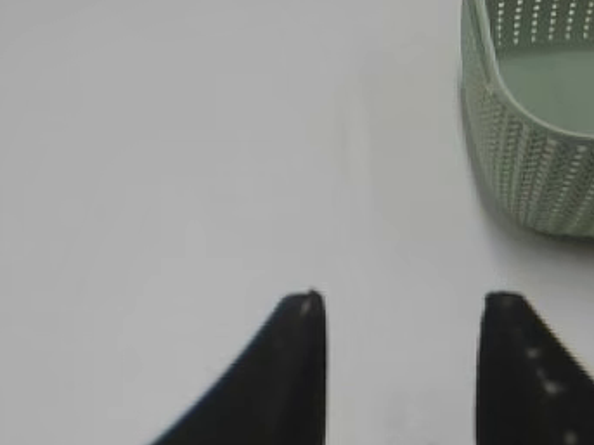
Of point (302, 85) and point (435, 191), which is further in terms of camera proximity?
point (302, 85)

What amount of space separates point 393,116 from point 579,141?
0.477 feet

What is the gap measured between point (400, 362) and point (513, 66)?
192 mm

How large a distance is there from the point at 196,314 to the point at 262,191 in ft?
0.235

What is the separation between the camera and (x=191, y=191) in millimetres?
424

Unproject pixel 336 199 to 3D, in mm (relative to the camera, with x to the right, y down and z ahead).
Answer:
(19, -11, 418)

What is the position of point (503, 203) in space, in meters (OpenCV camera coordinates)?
(0.095, -0.008, 0.386)

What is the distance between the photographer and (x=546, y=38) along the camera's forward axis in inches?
18.11

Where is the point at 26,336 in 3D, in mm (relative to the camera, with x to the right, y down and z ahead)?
(-112, 47, 382)

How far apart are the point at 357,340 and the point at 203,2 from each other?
9.39 inches

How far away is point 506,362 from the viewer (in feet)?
0.318

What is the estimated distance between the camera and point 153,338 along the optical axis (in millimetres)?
379

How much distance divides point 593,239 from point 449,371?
0.101 metres

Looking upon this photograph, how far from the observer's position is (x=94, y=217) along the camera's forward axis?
1.368 feet

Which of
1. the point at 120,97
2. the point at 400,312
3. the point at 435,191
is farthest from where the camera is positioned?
the point at 120,97

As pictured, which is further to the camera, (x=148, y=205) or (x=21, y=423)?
(x=148, y=205)

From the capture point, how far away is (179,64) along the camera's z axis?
475mm

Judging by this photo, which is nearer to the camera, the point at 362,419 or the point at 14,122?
the point at 362,419

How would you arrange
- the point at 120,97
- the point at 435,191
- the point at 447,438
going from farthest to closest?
the point at 120,97, the point at 435,191, the point at 447,438

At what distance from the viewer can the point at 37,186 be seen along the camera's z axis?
16.88 inches

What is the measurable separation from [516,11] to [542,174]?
14.0 cm

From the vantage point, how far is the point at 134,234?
0.411 meters

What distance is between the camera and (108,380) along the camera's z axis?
369 mm
